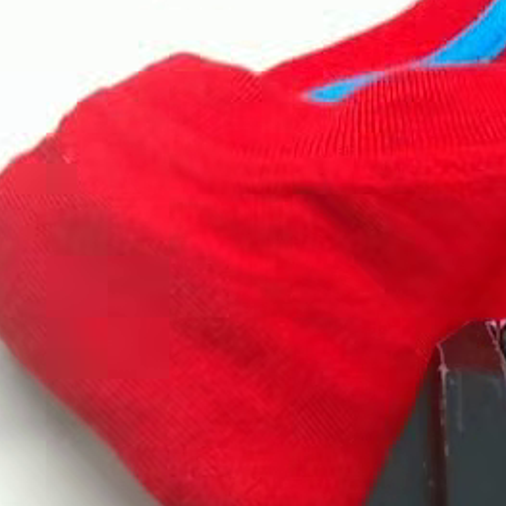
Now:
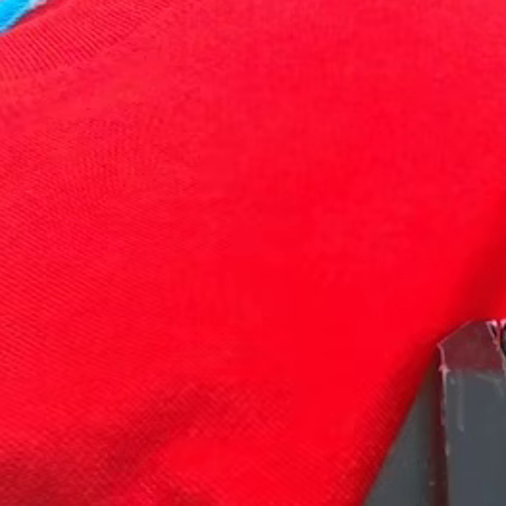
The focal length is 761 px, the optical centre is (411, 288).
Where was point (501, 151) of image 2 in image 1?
out of view
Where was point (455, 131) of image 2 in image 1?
out of view
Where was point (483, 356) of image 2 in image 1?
on the gripper
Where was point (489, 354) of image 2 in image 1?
on the gripper
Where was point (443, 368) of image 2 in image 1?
on the gripper
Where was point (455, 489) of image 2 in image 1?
on the gripper
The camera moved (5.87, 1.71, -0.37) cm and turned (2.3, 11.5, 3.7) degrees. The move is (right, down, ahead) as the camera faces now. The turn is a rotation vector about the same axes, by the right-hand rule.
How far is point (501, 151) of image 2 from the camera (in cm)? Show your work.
Same point in image 1: out of view, so can't triangulate
Depth by eye ≈ 11.4 cm
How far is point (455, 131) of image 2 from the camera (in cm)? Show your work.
Same point in image 1: out of view, so can't triangulate
Depth by eye ≈ 11.4 cm
